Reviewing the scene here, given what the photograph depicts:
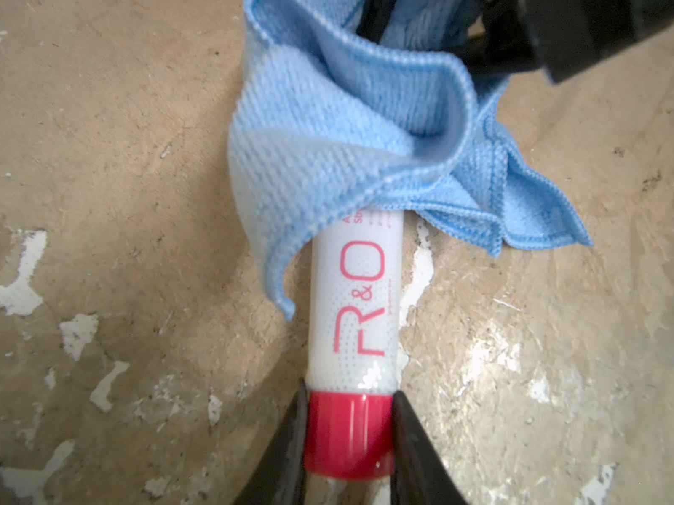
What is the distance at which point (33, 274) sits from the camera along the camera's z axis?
0.392 ft

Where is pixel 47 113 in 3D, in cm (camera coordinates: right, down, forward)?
(-13.6, -6.2, 14.1)

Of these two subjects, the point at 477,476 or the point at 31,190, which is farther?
the point at 31,190

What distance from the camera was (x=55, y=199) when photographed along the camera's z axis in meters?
0.129

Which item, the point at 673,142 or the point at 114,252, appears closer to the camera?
the point at 114,252

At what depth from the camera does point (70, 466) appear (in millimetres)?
102

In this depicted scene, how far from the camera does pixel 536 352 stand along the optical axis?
114 millimetres

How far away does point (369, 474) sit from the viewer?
3.04 inches

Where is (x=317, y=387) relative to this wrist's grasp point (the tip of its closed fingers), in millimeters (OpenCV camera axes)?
(-11, -12, -11)

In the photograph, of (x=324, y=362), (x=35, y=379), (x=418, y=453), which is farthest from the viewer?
(x=35, y=379)

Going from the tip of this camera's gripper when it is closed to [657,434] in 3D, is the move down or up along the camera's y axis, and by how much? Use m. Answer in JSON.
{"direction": "down", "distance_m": 0.019}

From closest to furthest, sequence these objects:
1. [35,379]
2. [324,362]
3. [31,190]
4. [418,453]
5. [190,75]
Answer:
1. [418,453]
2. [324,362]
3. [35,379]
4. [31,190]
5. [190,75]

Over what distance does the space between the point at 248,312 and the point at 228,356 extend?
0.055ft

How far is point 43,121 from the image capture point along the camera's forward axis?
0.458 ft

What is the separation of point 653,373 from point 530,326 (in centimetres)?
5.5

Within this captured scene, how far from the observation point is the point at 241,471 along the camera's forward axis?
0.102m

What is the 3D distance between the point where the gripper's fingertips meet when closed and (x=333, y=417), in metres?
0.018

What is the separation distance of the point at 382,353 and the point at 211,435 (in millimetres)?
70

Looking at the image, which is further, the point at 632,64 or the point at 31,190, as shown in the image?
the point at 632,64

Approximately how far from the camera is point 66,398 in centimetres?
10.7

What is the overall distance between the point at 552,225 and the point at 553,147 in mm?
48

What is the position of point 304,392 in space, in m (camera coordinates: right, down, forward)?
(-0.010, 0.039, 0.086)

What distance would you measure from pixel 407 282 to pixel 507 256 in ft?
0.161

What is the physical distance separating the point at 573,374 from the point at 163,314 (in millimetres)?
169

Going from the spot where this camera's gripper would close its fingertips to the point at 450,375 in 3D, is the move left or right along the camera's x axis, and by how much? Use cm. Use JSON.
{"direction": "right", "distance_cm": 4.0}

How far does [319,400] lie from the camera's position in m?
0.083

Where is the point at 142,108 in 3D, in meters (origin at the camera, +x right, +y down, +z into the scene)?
(-0.095, -0.066, 0.143)
